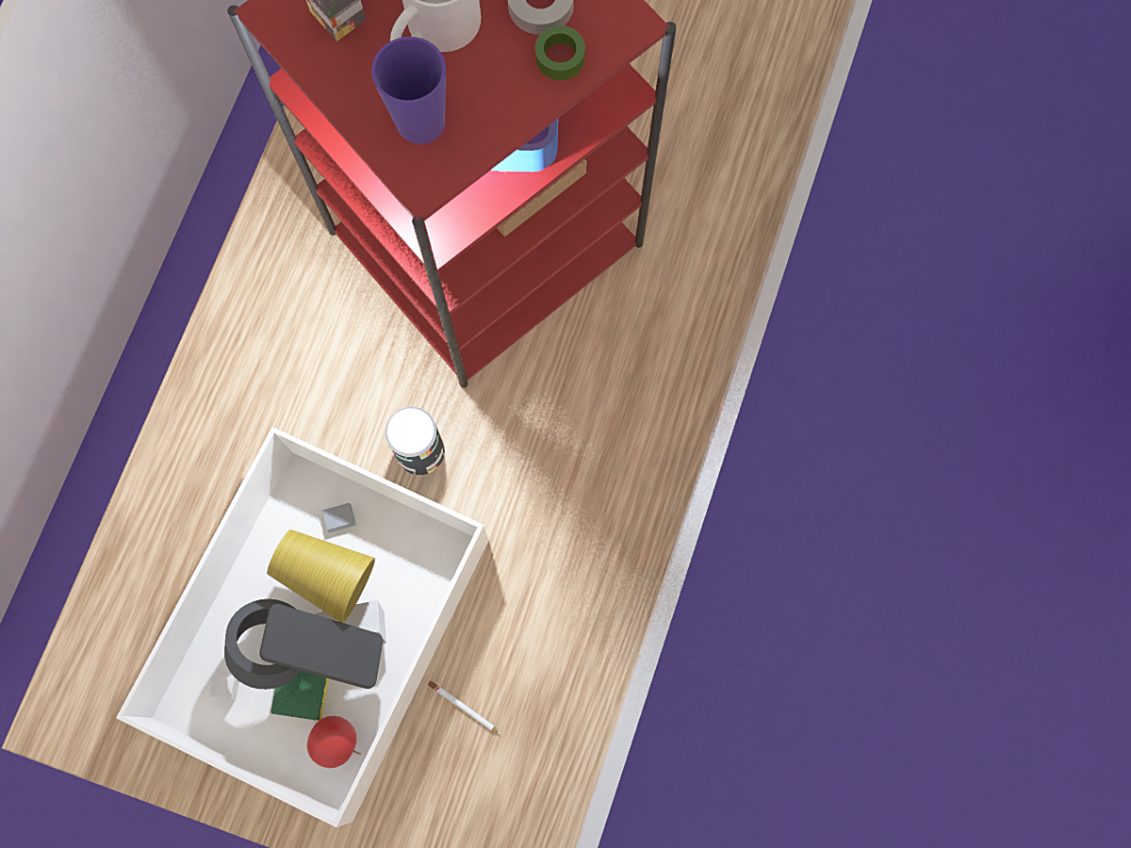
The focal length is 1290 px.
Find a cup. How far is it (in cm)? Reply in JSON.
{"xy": [412, 80], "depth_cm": 122.4}
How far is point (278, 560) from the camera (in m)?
1.589
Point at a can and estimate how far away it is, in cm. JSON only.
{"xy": [415, 440], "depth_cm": 163.7}
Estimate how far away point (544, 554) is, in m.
1.724
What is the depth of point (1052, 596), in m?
2.328
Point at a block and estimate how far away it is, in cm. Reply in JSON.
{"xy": [224, 687], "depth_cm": 165.2}
